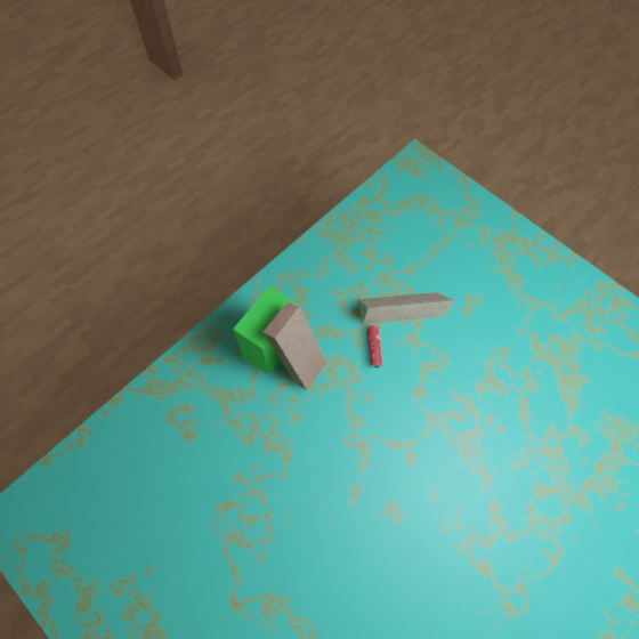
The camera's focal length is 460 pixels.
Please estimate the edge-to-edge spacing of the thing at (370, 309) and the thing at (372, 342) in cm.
1.1

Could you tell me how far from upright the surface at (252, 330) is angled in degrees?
90

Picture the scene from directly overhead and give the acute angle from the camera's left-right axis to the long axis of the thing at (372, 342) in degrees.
87

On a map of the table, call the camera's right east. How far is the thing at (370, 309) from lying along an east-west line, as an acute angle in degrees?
7

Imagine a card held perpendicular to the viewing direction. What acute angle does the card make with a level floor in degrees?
23

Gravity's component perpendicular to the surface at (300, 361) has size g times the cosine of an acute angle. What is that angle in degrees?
70

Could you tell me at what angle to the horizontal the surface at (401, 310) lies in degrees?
89

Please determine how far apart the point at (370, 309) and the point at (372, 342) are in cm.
6.0

